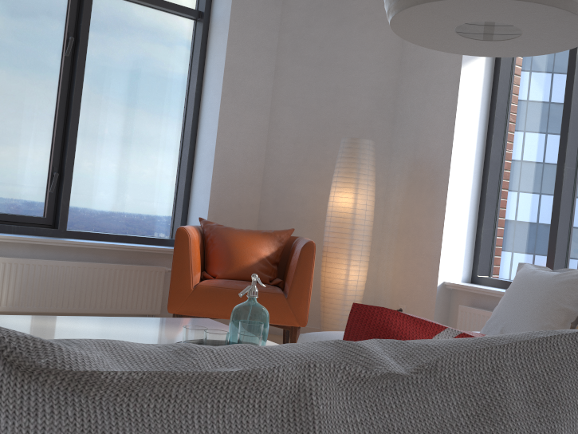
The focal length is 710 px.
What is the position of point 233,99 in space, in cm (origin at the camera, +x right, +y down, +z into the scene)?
(-43, -91, 549)

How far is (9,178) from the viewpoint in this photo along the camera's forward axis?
16.6 ft

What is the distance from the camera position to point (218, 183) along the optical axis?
545cm

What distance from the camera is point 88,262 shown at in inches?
196

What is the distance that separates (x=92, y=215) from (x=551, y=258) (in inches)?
131

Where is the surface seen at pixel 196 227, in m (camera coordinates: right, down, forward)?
(-0.63, 0.07, 4.84)

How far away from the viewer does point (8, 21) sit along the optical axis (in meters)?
4.99

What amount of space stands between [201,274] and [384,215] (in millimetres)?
1558

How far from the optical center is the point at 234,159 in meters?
5.53

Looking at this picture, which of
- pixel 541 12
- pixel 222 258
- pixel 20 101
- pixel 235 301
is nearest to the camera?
pixel 541 12

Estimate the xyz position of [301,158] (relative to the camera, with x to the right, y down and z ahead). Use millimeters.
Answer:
(102, -465, 5617)

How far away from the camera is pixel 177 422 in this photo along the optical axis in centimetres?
33

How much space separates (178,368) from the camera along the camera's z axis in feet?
1.16

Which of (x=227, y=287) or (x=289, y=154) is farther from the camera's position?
(x=289, y=154)

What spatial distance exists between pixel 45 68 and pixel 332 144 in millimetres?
2198

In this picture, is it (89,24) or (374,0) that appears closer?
(89,24)

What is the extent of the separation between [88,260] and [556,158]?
132 inches

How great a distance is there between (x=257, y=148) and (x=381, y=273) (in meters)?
1.38

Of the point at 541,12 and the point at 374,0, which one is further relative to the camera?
the point at 374,0

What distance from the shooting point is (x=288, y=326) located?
445 centimetres

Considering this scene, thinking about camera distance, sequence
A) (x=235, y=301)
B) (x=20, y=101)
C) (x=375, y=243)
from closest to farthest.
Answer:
(x=235, y=301) < (x=20, y=101) < (x=375, y=243)

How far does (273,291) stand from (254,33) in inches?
87.9

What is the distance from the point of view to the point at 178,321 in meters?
2.86
